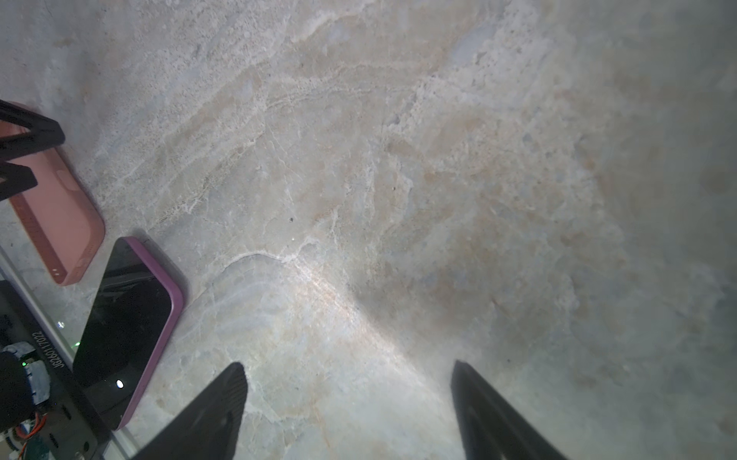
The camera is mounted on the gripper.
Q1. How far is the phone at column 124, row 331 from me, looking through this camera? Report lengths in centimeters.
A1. 19.6 cm.

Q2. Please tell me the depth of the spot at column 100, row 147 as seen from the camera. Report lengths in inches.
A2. 8.0 in.

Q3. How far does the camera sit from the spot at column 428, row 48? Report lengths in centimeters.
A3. 12.0 cm.

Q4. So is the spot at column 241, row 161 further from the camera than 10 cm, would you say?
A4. Yes.

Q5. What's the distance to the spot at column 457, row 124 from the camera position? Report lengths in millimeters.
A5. 118 mm.

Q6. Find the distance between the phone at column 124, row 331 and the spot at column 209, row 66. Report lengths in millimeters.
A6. 191 mm.

